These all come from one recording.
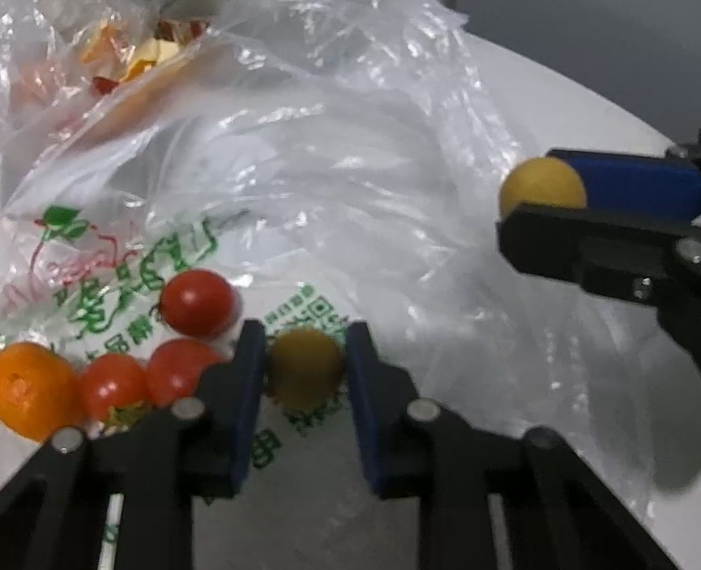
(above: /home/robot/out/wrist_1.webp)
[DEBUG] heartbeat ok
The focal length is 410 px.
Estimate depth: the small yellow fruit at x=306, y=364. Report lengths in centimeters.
11.7 cm.
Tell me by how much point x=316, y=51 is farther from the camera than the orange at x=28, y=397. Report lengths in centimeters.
4.3 cm.
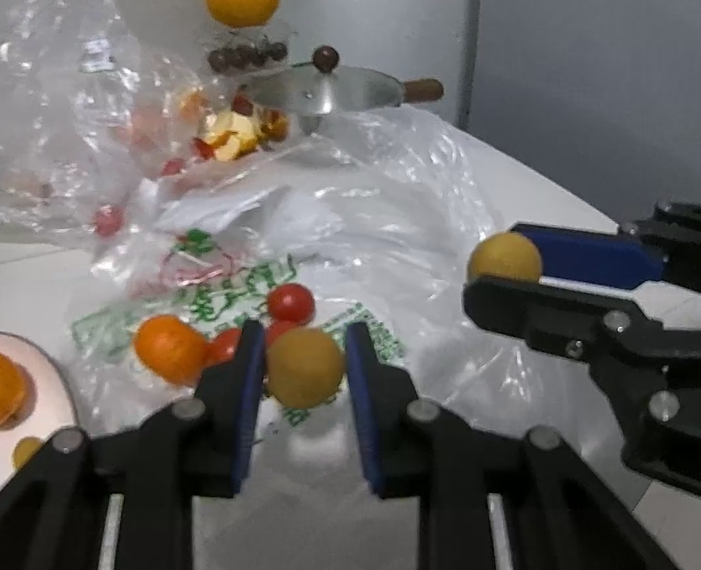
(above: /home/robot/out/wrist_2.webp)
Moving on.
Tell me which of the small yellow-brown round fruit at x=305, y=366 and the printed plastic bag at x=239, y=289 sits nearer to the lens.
The small yellow-brown round fruit.
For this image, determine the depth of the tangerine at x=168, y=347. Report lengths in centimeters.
18.7 cm.
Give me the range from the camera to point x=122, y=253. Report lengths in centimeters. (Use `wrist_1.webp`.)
15.4 cm.
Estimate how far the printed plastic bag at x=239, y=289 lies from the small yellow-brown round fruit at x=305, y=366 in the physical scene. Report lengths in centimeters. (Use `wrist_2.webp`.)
16.0 cm.
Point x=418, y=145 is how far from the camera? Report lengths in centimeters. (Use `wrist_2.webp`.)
25.6 cm.
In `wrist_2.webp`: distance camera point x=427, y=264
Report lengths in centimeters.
26.4 cm.
